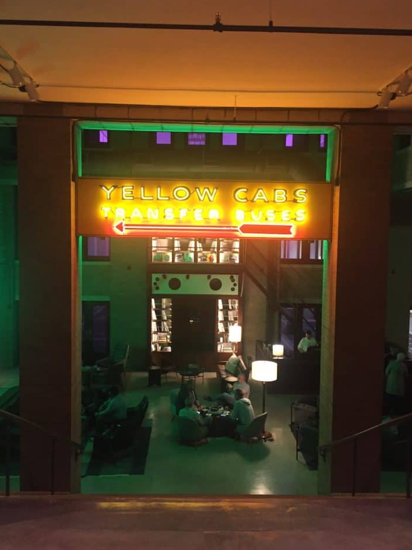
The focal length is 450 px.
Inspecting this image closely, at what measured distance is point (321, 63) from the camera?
485cm

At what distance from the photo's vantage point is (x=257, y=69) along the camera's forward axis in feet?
16.5

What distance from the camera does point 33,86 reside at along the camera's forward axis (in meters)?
5.31

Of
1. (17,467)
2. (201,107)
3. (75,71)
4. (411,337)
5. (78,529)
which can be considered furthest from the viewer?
(411,337)

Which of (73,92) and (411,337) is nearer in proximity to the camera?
(73,92)

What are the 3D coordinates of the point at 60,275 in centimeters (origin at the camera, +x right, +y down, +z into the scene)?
(-211, 0, 659)

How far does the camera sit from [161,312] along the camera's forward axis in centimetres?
1603

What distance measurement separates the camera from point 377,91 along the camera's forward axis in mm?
5661

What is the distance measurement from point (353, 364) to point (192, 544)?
370 cm

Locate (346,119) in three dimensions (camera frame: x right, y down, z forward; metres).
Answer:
(2.00, -2.22, 6.47)

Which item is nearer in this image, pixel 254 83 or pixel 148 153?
pixel 254 83

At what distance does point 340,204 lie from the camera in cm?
658

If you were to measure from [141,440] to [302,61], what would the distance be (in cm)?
827

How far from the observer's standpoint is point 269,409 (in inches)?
480

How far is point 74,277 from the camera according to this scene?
675cm

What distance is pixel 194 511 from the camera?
16.0ft

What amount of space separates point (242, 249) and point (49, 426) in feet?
32.9

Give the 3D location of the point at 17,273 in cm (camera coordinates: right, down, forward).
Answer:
(-652, -6, 1562)

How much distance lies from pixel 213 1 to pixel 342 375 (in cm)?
516

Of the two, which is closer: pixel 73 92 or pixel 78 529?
pixel 78 529

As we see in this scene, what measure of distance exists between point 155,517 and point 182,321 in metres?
11.3

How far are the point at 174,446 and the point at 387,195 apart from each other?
21.8 ft

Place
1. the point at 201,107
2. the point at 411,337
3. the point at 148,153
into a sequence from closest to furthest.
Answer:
the point at 201,107 < the point at 148,153 < the point at 411,337
